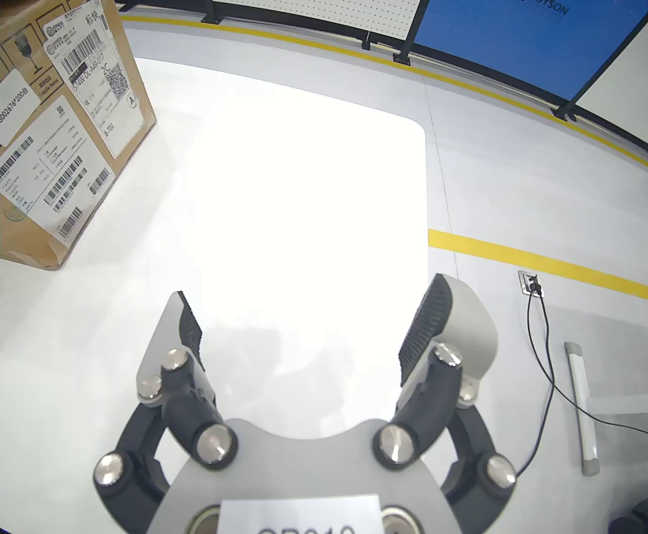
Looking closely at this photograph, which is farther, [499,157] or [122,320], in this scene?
[499,157]

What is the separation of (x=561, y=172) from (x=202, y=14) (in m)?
2.802

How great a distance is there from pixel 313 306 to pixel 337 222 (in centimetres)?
11.2

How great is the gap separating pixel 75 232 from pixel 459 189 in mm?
1483

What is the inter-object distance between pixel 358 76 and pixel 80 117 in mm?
1901

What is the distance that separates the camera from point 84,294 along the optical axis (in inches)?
9.11

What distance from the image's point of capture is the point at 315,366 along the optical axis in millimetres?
231

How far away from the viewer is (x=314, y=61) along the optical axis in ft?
5.302

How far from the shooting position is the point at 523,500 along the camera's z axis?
690 millimetres

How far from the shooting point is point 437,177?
49.95 inches

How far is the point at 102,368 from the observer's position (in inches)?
8.19

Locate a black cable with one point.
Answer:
(548,335)

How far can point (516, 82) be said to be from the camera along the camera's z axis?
5.789 ft

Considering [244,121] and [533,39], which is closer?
[244,121]

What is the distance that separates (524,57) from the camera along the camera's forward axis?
1599mm

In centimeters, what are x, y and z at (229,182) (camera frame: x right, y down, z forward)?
(-10.6, -11.0, 30.8)

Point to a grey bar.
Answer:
[580,404]

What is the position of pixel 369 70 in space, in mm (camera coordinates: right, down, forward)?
(410, -1427, 1661)

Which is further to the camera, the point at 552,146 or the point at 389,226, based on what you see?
the point at 552,146
